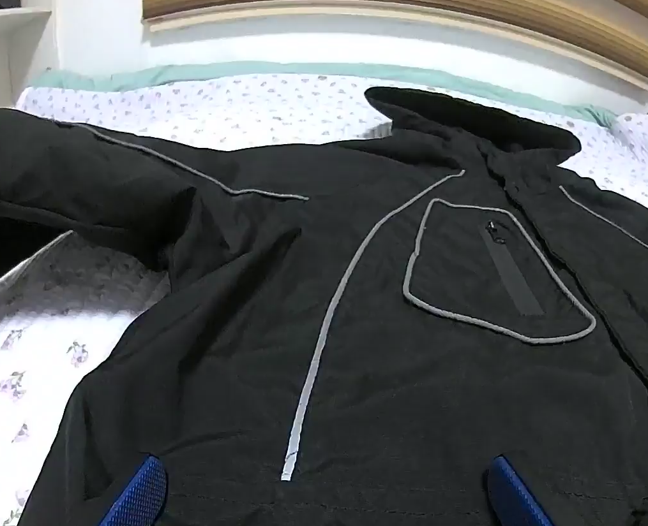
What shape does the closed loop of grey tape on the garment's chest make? A rounded, uneven four-sided shape
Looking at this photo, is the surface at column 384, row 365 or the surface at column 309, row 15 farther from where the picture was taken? the surface at column 309, row 15
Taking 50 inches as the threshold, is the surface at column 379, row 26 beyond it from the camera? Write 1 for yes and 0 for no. 0
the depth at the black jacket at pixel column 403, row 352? 6.4 inches
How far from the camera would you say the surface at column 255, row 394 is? 5.6 inches
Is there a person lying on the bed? No, nobody is there.
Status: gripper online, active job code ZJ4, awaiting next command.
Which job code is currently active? The active job code is ZJ4.
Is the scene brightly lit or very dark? Brightly lit
